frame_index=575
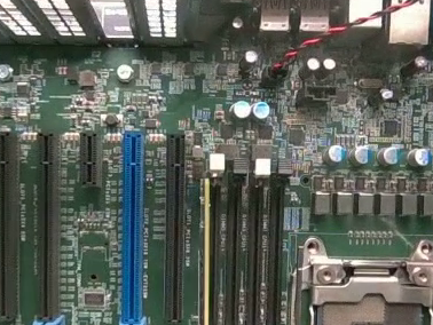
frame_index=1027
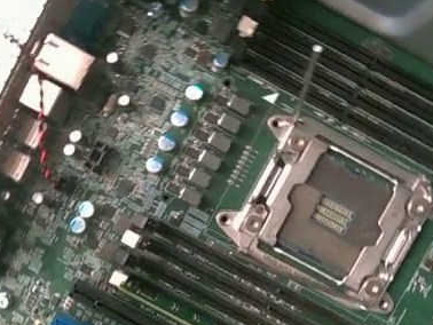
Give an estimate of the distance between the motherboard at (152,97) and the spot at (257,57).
0.06m.
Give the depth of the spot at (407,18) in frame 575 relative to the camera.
0.20m.
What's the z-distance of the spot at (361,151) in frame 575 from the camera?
0.22m.
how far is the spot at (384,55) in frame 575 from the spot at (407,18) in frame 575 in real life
0.02m.
